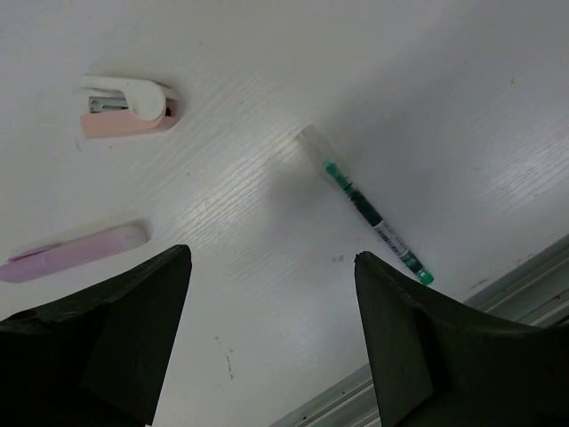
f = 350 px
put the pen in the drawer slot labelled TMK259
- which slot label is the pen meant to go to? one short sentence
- the pen goes in the slot labelled TMK259.
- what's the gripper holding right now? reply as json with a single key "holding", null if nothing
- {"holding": null}
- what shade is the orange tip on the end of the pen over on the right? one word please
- green
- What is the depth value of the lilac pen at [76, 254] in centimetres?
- 26.3 centimetres
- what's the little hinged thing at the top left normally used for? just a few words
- stapling papers together
